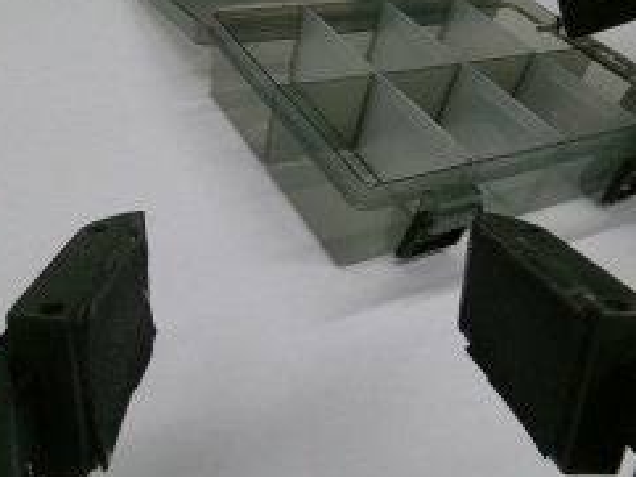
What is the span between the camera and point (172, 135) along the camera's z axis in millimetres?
256

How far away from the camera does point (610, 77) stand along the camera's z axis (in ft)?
1.020

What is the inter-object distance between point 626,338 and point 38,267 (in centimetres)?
17.6

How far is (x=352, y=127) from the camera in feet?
0.857

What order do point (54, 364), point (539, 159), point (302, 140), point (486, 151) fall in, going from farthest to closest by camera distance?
point (486, 151) > point (539, 159) > point (302, 140) > point (54, 364)

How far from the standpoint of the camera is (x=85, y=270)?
81 millimetres

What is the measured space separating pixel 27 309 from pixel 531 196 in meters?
0.227

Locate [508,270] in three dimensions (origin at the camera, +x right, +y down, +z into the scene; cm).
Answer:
(3.0, 0.5, 9.5)

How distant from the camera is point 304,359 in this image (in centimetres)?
18.5

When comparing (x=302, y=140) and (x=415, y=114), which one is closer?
(x=302, y=140)

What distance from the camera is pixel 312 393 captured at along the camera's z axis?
177mm

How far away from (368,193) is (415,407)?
2.75 inches

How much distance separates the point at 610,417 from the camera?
8.1 centimetres

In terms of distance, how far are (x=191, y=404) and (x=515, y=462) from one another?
0.325ft

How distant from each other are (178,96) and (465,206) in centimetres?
15.2

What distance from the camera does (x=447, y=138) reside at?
0.220m

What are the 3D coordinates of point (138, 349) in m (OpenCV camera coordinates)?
(-0.031, 0.019, 0.095)

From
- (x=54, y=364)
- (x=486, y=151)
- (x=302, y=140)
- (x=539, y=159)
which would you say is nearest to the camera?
(x=54, y=364)

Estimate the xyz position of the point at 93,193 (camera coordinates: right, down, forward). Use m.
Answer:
(-0.089, -0.018, 0.220)

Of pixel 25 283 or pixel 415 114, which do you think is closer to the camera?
pixel 25 283

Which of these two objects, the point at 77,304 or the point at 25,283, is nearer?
the point at 77,304

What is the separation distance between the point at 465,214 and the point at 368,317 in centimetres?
5.3

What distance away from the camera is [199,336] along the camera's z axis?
0.183m
